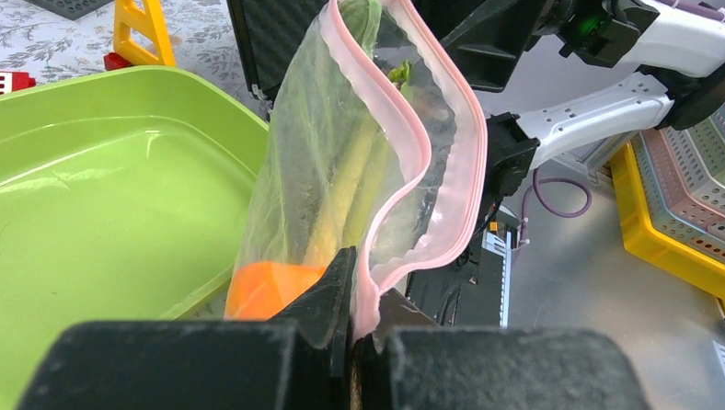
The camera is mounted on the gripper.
Depth of the point at (32, 311) from the viewer?
a: 32.9 cm
b: 57.6 cm
a
Please identify which of the point at (7, 28) and the point at (46, 286) is nearest the camera.
a: the point at (46, 286)
b: the point at (7, 28)
a
Can you tell how far the point at (205, 254) is from the camera?
a: 22.9 cm
b: 41.3 cm
b
is the camera less than 74 cm away from the point at (670, 60)
a: Yes
b: No
a
What's the distance from my viewpoint to the point at (427, 13)?
a: 235.6 cm
b: 118.1 cm
c: 59.2 cm
d: 29.6 cm
d
